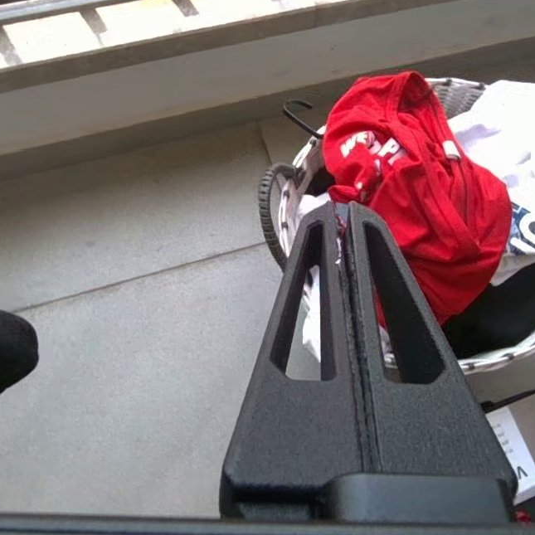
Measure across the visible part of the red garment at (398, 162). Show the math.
Actual size ≈ 25.7 cm
Opposite edges: (342, 97), (494, 273)
Apparent size = √((494 − 342)² + (273 − 97)²) = 233 px
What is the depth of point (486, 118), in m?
0.627
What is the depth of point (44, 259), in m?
0.893
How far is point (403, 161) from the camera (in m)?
0.506
